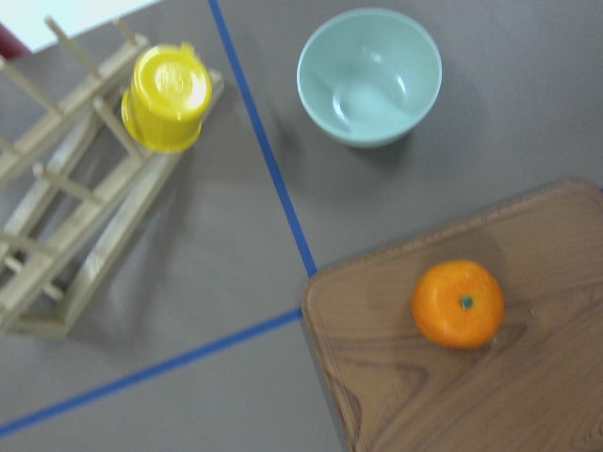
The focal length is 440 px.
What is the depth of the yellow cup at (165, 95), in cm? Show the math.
Real span ≈ 6.7 cm
Endpoints: (129, 83), (206, 110)
Apparent span = sqrt((206 - 129)^2 + (110 - 83)^2) = 82 px
Depth = focal length * real span / apparent span = 440 * 6.7 / 82 = 36.0 cm
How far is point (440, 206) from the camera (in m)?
0.430
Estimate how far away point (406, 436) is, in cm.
37.2
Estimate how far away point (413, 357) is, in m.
0.388
